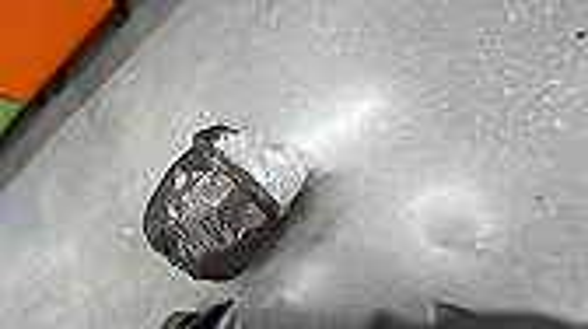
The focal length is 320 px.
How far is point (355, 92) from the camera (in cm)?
71.8
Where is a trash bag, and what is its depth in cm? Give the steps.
Pixel: (204, 215)
Opposite edges: (179, 264), (262, 138)
Apparent span = sqrt((262 - 179)**2 + (264 - 138)**2) = 151 px
Real span ~ 29.2 cm
Depth = focal length * real span / apparent span = 320 * 29.2 / 151 = 61.9 cm
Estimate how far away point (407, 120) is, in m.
0.656
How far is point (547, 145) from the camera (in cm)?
54.3
